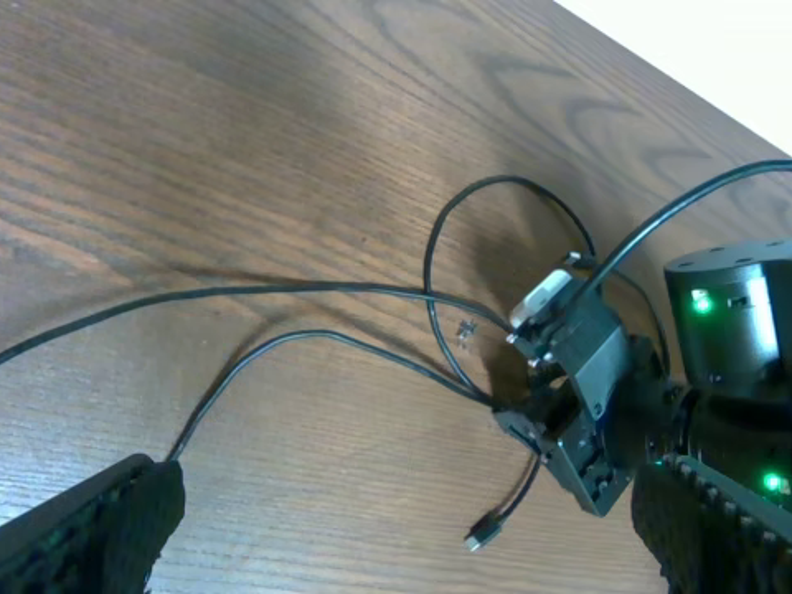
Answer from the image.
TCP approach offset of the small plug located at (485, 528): 0.20 m
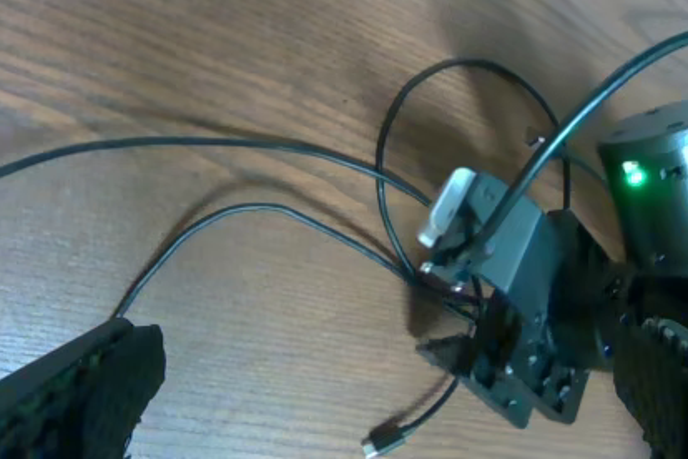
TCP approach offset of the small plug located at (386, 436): 0.17 m
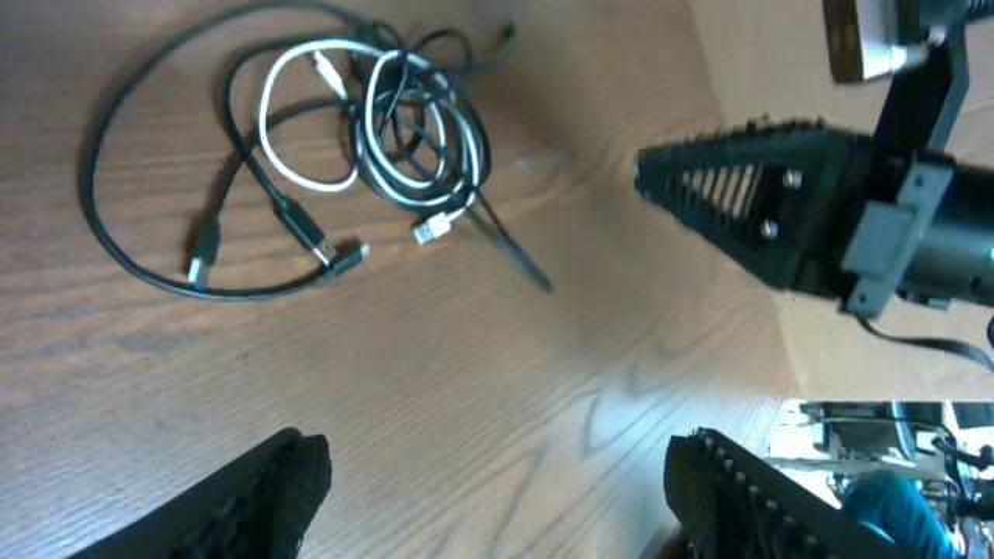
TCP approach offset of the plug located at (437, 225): 0.27 m
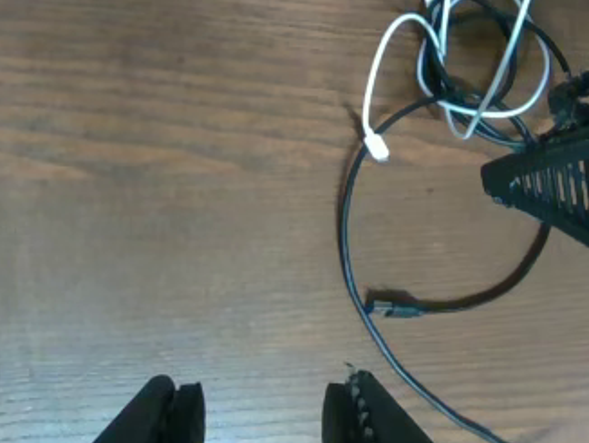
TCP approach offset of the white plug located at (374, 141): 0.29 m
